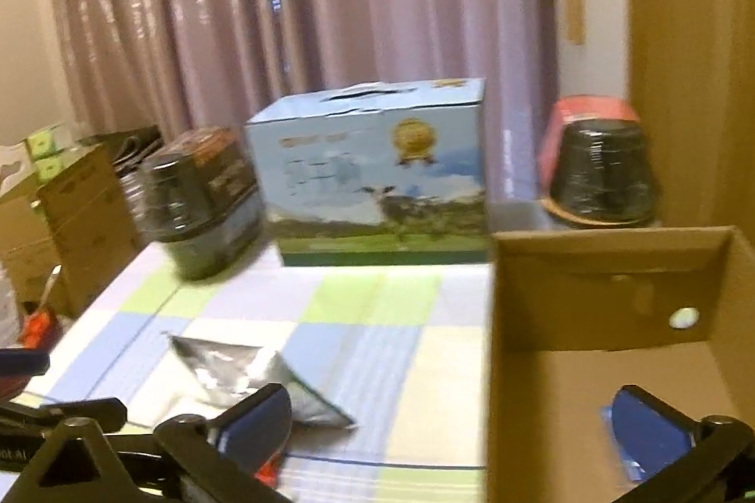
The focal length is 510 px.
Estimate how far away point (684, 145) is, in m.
0.678
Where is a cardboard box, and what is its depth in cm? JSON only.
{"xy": [373, 172], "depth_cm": 56.4}
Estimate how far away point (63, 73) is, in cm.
146.3
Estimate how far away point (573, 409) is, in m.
0.414
